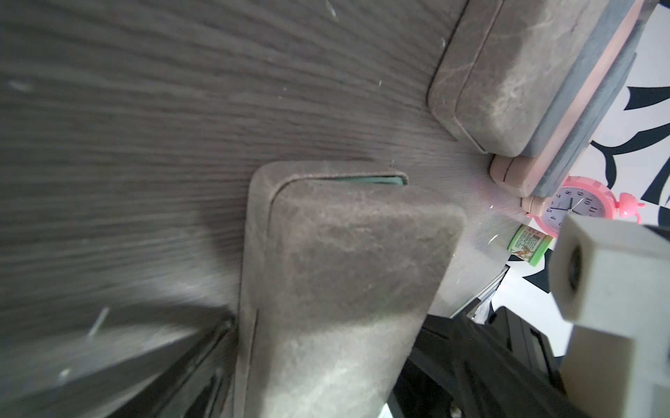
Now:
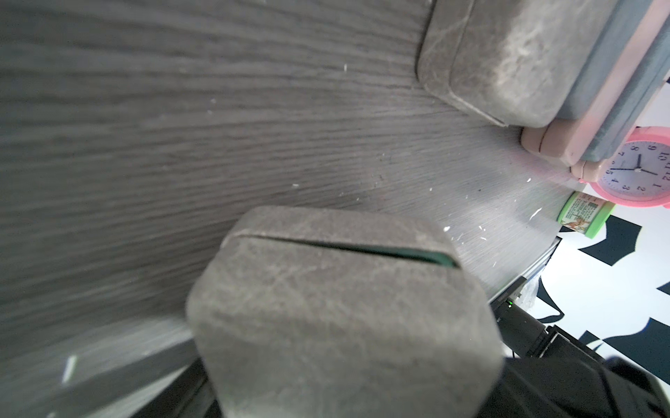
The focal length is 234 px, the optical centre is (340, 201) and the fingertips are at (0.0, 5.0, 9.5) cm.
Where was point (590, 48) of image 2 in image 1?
[549, 102]
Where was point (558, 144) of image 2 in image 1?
[518, 176]
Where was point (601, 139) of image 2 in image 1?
[548, 178]
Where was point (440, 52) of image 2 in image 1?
[450, 85]
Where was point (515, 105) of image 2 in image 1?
[501, 134]
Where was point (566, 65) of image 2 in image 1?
[534, 111]
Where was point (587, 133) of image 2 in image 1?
[539, 172]
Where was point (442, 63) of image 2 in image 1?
[451, 93]
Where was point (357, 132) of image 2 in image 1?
[378, 138]
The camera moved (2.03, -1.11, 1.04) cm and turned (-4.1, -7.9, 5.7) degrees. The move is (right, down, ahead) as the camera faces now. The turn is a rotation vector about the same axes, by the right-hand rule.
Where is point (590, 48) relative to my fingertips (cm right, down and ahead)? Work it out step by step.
In image 1: (549, 102)
Lens distortion: small
Without the rotation = (549, 102) rotated by (4.1, 7.9, -5.7) degrees = (612, 38)
Parallax in x = 612 - 590 = 22 px
Pixels from centre = 612 - 340 = 272 px
Depth = (focal length × move right - pixels from centre × move ahead) / parallax = (234 × 2.03 - 272 × 1.04) / 22 = (475.02 - 282.88) / 22 = 192.14 / 22 = 8.7 cm
Right of the camera ≈ 9.4 cm
Down from the camera ≈ -5.4 cm
Offset = (right, down, depth) - fingertips = (9.4, -5.4, 8.7) - (0.0, 5.0, 9.5) = (9.4, -10.4, -0.8) cm
Between the fingers? no
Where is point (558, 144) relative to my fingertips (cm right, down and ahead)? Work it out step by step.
In image 1: (518, 176)
Lens distortion: small
Without the rotation = (518, 176) rotated by (4.1, 7.9, -5.7) degrees = (573, 133)
Parallax in x = 573 - 558 = 15 px
Pixels from centre = 573 - 340 = 233 px
Depth = (focal length × move right - pixels from centre × move ahead) / parallax = (234 × 2.03 - 233 × 1.04) / 15 = (475.02 - 242.32) / 15 = 232.7 / 15 = 15.5 cm
Right of the camera ≈ 14.4 cm
Down from the camera ≈ -3.6 cm
Offset = (right, down, depth) - fingertips = (14.4, -3.6, 15.5) - (0.0, 5.0, 9.5) = (14.4, -8.6, 6.0) cm
Between the fingers? no
